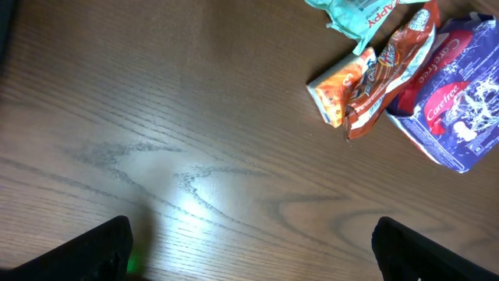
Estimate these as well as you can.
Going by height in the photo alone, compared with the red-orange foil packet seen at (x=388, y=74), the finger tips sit lower.
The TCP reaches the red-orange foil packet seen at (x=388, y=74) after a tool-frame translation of 0.135 metres right, 0.022 metres up and 0.180 metres forward.
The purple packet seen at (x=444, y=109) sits 0.257 metres from the gripper's fingertips.
